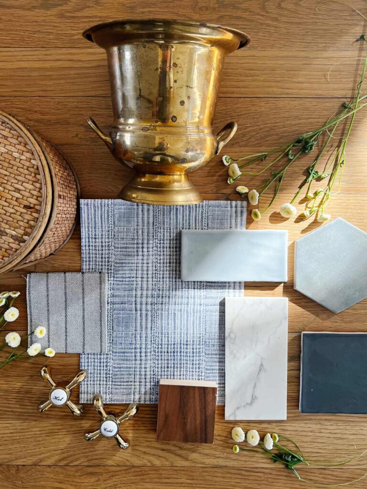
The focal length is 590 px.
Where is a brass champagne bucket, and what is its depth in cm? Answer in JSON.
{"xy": [165, 101], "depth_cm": 67.8}
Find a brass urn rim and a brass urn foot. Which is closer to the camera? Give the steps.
Brass urn rim: pixel (172, 29), depth ≈ 65.0 cm
Brass urn foot: pixel (161, 189), depth ≈ 71.8 cm
Compare the depths: 65.0 < 71.8
Closer to the camera: brass urn rim
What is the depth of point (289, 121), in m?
0.806
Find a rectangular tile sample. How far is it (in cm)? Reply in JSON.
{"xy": [256, 358], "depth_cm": 82.3}
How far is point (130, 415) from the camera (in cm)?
80.5
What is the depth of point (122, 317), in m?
0.821
